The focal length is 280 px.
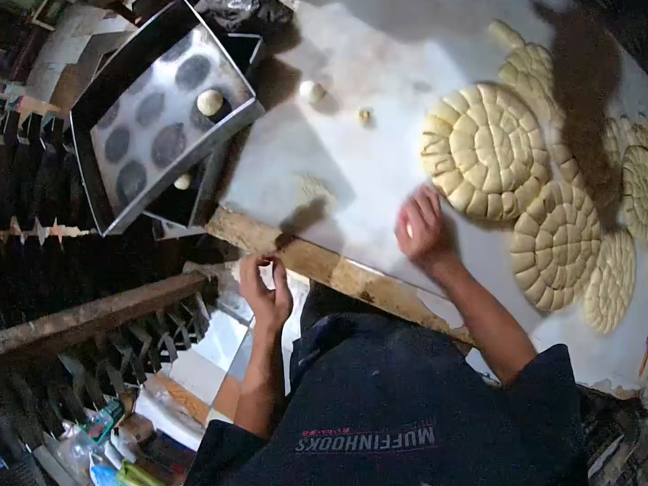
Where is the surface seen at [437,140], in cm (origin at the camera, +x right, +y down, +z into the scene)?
(20.8, -18.5, 45.0)

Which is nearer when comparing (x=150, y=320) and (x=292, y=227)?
(x=292, y=227)

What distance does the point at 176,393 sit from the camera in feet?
5.438

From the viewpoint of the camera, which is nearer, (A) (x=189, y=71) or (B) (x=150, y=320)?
(A) (x=189, y=71)

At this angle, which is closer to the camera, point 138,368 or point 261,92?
point 261,92

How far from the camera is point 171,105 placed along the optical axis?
44.0 cm

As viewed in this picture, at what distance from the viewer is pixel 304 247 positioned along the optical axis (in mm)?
510

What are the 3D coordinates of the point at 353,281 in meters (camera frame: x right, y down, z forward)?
(0.054, 0.070, 0.508)

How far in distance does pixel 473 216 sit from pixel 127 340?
1.236 metres

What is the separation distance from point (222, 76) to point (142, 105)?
0.651 feet

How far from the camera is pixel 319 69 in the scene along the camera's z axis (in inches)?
18.68

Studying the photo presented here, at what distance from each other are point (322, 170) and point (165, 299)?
1.101 m

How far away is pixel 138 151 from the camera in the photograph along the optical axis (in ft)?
1.496

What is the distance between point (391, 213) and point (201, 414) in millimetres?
2143

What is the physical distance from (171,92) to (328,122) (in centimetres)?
32.9

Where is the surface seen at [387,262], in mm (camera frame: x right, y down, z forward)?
(116, 35, 496)

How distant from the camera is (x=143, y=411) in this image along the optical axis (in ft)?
5.434

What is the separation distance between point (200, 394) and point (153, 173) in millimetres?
1859

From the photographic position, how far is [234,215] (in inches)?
20.51

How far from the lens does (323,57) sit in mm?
470

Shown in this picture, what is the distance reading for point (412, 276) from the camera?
1.606 ft
